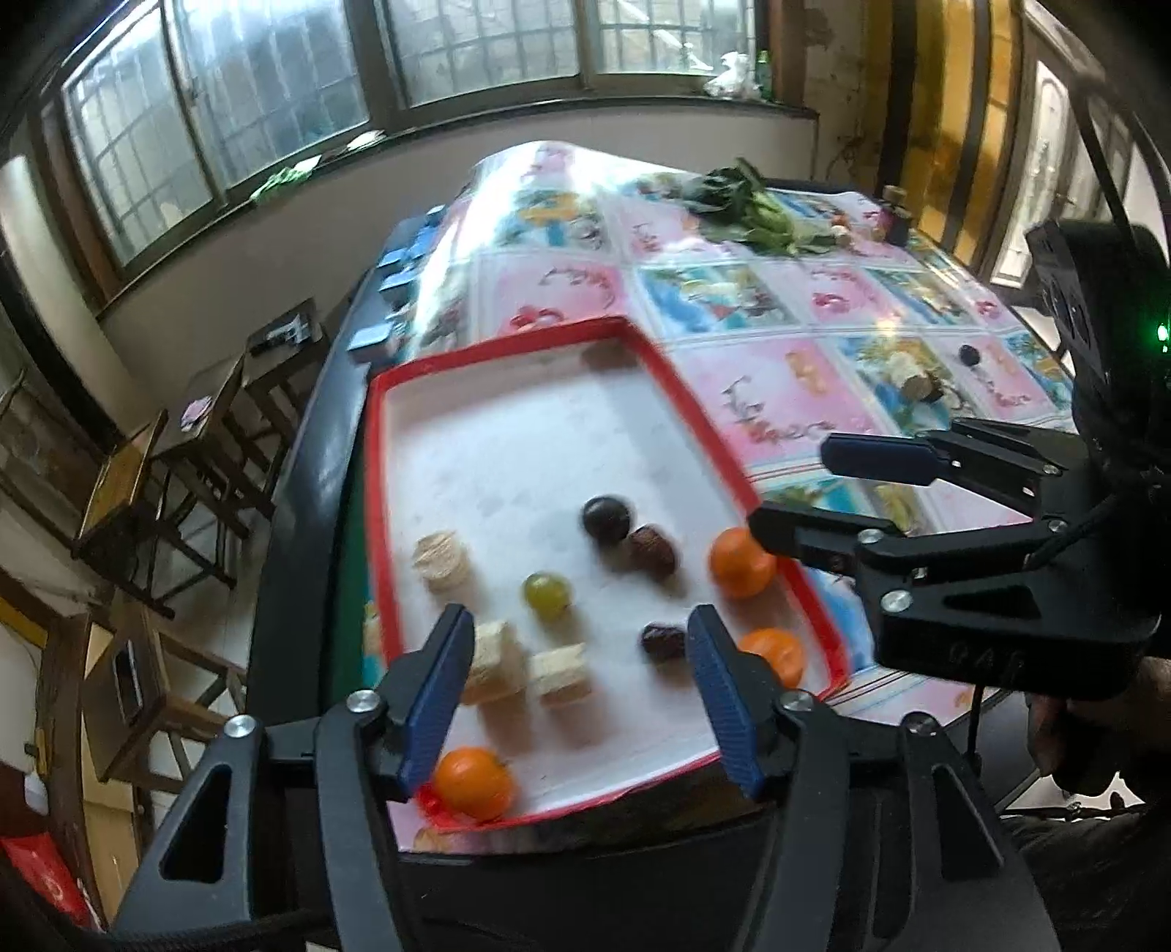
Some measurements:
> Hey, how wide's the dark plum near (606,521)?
0.028 metres
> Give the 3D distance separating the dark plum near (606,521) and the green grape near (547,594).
0.050 metres
